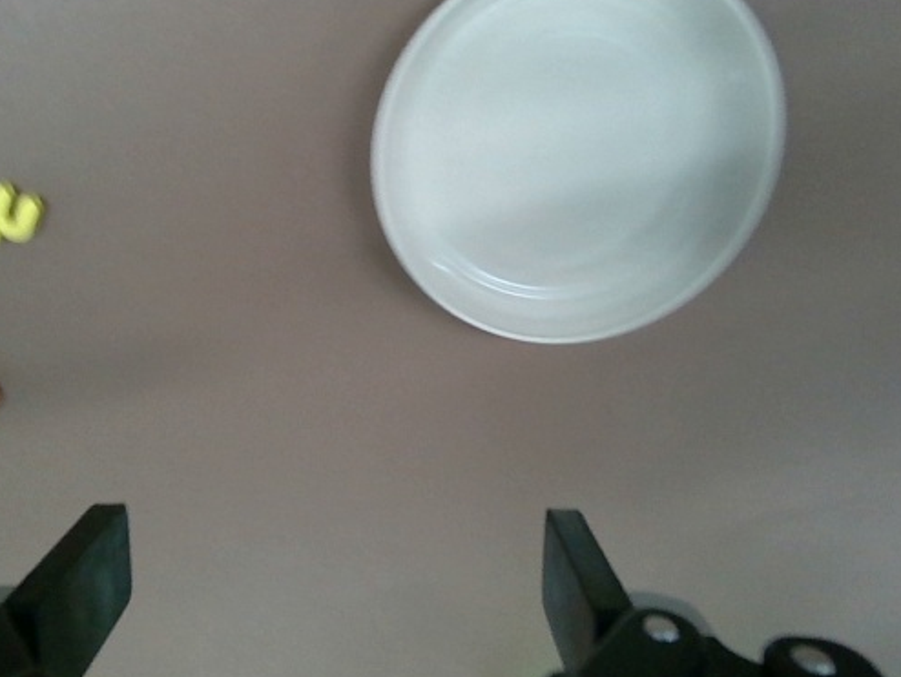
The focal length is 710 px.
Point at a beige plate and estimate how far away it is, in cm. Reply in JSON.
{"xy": [580, 137], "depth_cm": 35.8}
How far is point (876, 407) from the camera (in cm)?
43.0
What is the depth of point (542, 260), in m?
0.382
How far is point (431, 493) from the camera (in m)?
0.448
